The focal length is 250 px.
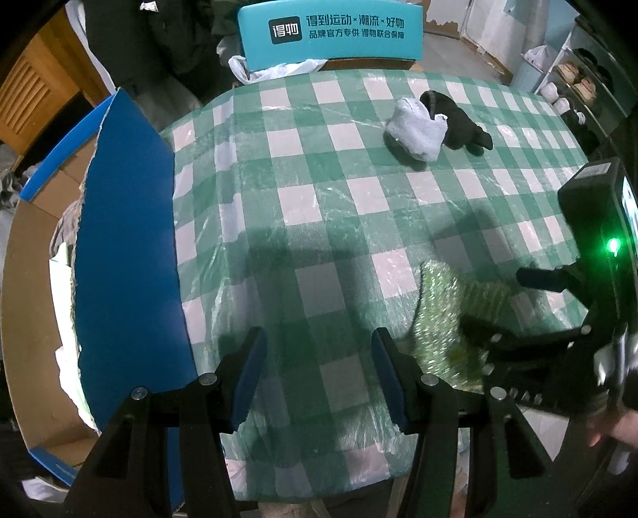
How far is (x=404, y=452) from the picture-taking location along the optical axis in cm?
13.2

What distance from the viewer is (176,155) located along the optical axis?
0.217 meters

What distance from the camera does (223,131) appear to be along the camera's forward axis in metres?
0.205

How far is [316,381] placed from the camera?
15.4 cm

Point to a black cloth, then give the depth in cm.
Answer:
(459, 124), 18.5 cm

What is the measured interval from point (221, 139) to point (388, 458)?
0.309 metres

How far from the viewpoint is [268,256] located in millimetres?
174

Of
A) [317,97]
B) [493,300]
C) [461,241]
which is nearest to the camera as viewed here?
[493,300]

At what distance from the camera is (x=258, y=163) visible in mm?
194

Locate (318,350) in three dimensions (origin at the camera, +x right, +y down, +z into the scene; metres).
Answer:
(0.001, 0.056, 0.161)

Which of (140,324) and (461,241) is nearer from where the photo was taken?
(140,324)

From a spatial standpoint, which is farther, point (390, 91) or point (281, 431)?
point (390, 91)

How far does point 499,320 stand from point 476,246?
71 mm

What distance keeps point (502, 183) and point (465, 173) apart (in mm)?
55

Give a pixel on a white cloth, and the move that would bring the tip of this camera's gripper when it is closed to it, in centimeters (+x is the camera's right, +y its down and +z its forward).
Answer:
(417, 130), offset (8.5, -15.2, 4.1)

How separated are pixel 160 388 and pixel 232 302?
0.081 m

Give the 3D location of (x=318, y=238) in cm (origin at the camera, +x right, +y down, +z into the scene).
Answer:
(0.0, -2.2, 18.4)

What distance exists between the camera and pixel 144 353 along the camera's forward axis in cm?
11.0

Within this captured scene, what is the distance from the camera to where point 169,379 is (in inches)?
4.95
